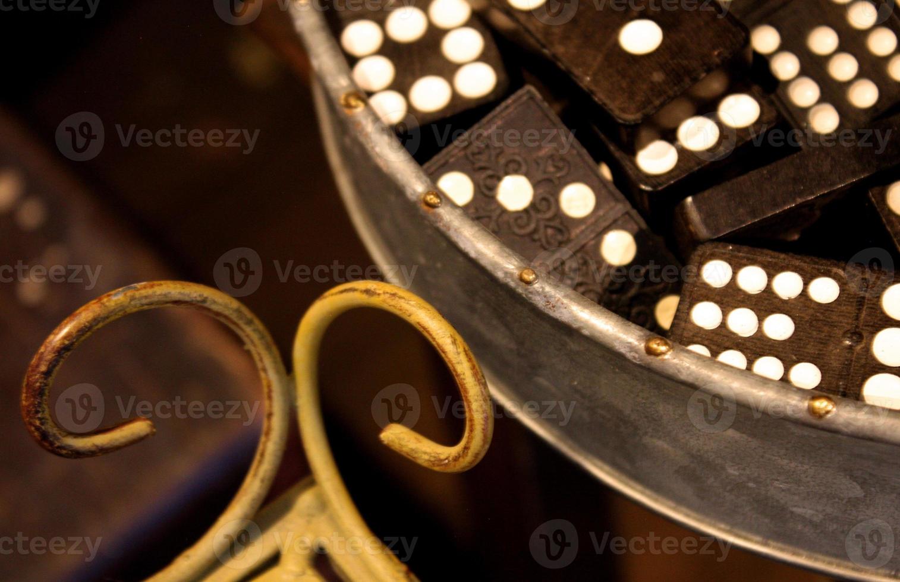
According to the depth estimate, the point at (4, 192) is 0.226 m from the camera.
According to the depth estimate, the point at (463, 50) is 0.209 m from the camera.
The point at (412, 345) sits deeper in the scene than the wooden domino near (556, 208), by 0.032 m.
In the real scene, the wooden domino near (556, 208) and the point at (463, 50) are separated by 0.032 m, point to point.
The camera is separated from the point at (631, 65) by 0.194 m.
